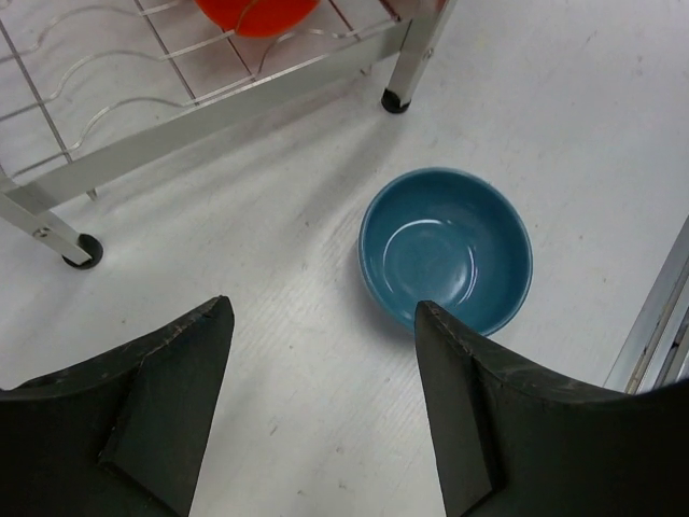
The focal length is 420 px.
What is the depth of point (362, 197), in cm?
31.9
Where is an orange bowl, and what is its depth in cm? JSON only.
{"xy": [256, 18], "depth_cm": 29.1}
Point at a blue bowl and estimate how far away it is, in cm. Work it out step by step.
Location: (444, 239)
Edges: (358, 245), (531, 255)
Apparent size = √((531 - 358)² + (255 - 245)²) = 173 px
Real size ≈ 11.7 cm
Depth = focal length × real size / apparent size = 420 × 11.7 / 173 = 28.4 cm
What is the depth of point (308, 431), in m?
0.270
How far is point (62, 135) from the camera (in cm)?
29.9
